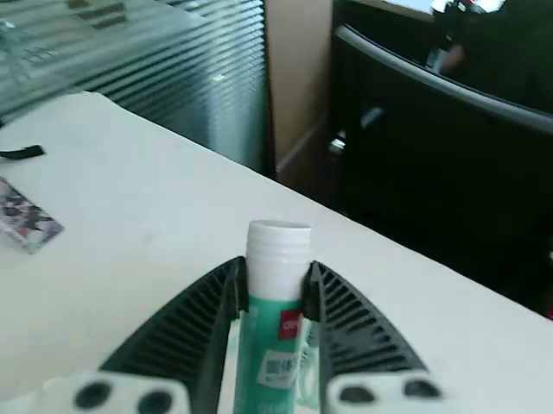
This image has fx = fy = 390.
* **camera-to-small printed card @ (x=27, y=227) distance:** 490 mm.
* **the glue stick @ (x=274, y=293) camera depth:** 131 mm.
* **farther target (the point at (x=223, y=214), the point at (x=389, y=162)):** The point at (x=389, y=162).
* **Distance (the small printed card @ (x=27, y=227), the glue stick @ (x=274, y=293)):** 480 mm.
